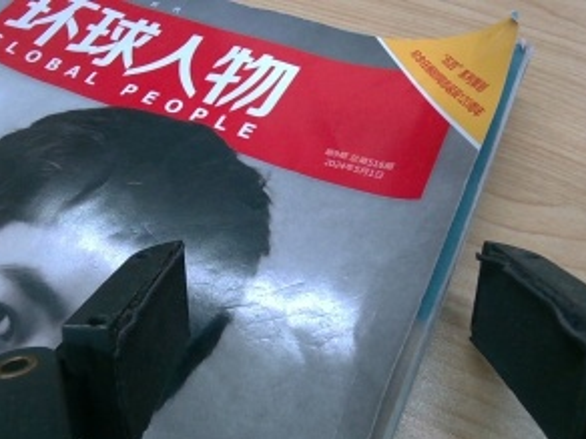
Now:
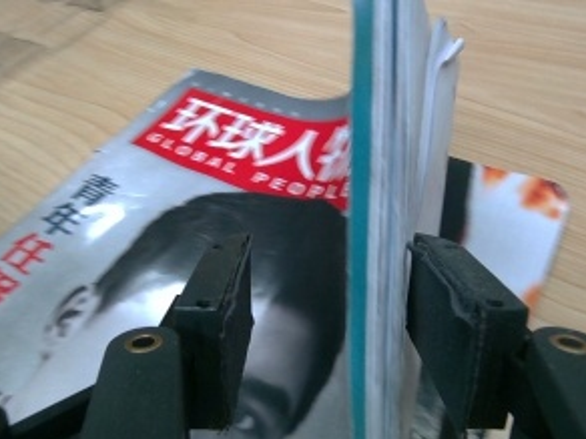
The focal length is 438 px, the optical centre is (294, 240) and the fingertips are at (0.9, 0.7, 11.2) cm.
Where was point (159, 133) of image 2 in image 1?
out of view
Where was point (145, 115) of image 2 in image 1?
out of view
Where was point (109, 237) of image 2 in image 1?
out of view
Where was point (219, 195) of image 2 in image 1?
[75, 112]
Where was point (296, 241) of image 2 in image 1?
[172, 172]
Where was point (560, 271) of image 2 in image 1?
[489, 183]
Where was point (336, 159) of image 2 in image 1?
[228, 82]
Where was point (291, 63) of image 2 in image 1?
out of view
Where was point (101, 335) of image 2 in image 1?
out of view
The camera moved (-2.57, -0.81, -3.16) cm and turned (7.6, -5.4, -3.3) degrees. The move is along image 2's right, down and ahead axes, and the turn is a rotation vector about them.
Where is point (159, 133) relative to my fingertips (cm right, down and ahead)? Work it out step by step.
In image 1: out of view, so can't triangulate
Depth ≈ 22.3 cm
Right of the camera = (x - centre x) · depth / focal length = (159 - 294) · 22.3 / 438 = -6.9 cm
Down from the camera = (y - centre y) · depth / focal length = (133 - 240) · 22.3 / 438 = -5.4 cm
From the fingertips = (right, down, depth) - fingertips = (-6.9, -5.4, 22.3) - (0.9, 0.7, 11.2) = (-7.8, -6.1, 11.1) cm
Would the fingertips close on that exact spot? no
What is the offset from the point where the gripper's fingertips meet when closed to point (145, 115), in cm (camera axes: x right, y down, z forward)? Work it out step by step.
In image 1: out of view, so can't triangulate
Depth ≈ 23.3 cm
Right of the camera = (x - centre x) · depth / focal length = (145 - 294) · 23.3 / 438 = -7.9 cm
Down from the camera = (y - centre y) · depth / focal length = (115 - 240) · 23.3 / 438 = -6.6 cm
From the fingertips = (right, down, depth) - fingertips = (-7.9, -6.6, 23.3) - (0.9, 0.7, 11.2) = (-8.8, -7.3, 12.1) cm
Would the fingertips close on that exact spot? no
